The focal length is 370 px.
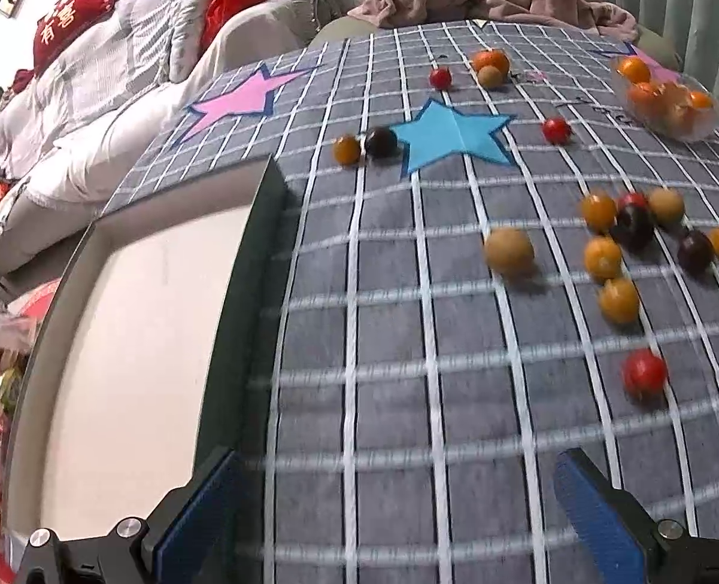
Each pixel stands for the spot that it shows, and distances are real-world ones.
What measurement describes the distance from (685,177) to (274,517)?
0.373 metres

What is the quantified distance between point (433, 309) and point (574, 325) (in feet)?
0.240

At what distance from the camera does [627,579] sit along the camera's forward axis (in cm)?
4.4

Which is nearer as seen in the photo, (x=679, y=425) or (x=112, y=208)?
(x=679, y=425)

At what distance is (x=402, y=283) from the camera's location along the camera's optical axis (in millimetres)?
199

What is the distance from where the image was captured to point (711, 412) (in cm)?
11.3

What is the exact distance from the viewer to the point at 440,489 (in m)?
0.134

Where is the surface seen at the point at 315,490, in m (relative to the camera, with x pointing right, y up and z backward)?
(-0.021, -0.086, -0.145)

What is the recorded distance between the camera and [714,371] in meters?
0.123

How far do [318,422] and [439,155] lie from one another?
0.676 feet

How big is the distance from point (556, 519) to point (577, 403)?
0.175 feet

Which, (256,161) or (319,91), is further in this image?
(319,91)

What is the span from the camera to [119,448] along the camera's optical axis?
0.581 ft

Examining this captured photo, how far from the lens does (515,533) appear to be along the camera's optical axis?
0.115 metres

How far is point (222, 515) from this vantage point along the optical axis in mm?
86

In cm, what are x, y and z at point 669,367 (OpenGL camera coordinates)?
(15.4, -3.2, -13.4)

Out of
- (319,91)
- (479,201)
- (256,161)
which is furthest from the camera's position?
(319,91)

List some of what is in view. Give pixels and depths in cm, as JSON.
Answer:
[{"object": "red fruit", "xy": [643, 370], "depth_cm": 12.4}, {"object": "cream floor", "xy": [164, 333], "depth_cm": 21.8}, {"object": "grey checked tablecloth", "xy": [394, 353], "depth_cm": 17.6}, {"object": "tan fruit", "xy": [509, 251], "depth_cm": 17.4}, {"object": "dark fruit", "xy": [633, 226], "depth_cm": 17.0}]
